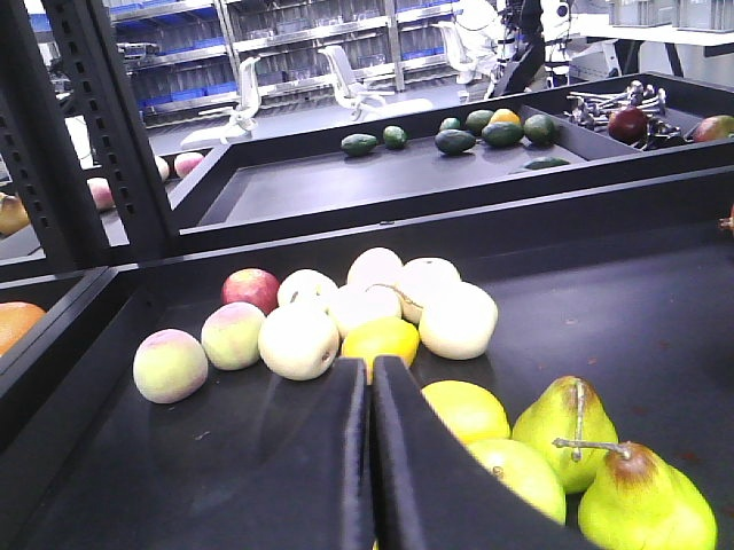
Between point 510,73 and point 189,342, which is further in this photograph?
point 510,73

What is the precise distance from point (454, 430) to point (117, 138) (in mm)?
615

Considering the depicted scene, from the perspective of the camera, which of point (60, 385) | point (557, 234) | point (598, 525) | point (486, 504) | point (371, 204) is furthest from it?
point (371, 204)

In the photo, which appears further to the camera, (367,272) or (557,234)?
(557,234)

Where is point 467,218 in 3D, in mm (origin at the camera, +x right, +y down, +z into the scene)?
(146, -56, 803)

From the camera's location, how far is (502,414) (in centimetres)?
45.4

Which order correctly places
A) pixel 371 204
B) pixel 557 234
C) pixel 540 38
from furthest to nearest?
1. pixel 540 38
2. pixel 371 204
3. pixel 557 234

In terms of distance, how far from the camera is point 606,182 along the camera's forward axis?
2.945 feet

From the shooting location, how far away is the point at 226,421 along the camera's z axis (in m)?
0.58

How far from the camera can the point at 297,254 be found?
822mm

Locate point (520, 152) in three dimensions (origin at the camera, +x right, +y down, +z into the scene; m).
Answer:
(0.353, -0.238, 1.289)

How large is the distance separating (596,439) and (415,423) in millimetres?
362

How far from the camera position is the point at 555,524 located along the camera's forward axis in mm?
64

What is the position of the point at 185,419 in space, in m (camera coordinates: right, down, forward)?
(-0.186, 0.169, 0.592)

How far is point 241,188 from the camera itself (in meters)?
1.40

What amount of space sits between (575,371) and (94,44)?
71.0 centimetres

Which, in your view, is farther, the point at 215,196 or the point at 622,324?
the point at 215,196

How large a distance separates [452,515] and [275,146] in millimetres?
1583

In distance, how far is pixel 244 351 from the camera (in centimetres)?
64.3

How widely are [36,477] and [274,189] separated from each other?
35.08 inches

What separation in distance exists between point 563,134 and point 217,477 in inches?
41.84

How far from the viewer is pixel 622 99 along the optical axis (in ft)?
4.79

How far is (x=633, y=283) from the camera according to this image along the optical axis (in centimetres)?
68.7
